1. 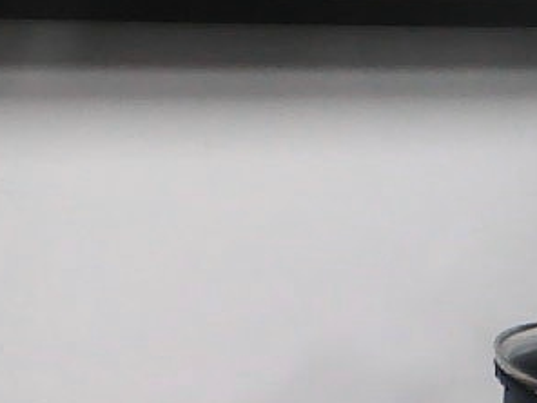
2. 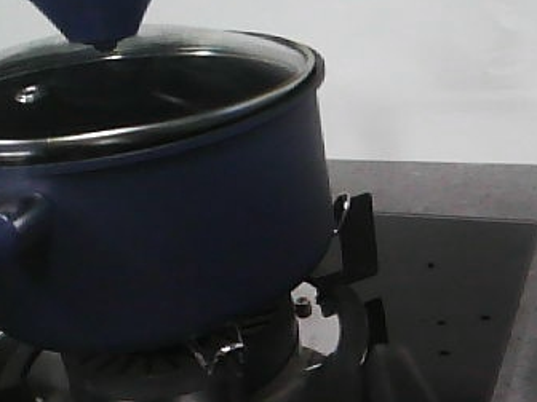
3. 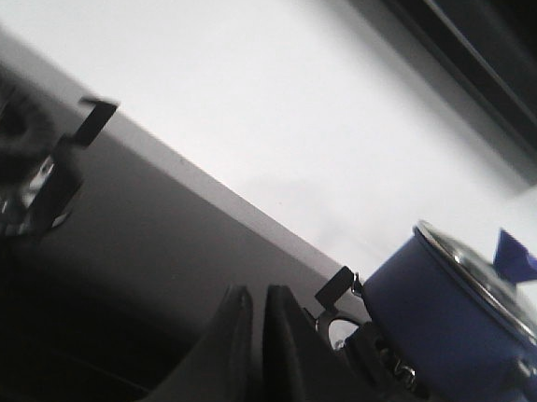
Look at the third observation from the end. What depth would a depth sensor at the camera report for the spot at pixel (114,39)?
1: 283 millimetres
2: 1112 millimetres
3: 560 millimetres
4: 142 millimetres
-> 3
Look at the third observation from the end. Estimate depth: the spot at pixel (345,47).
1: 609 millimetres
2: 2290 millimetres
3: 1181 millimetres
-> 1
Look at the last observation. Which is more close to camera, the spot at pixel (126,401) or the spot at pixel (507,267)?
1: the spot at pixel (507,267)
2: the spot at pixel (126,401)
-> 2
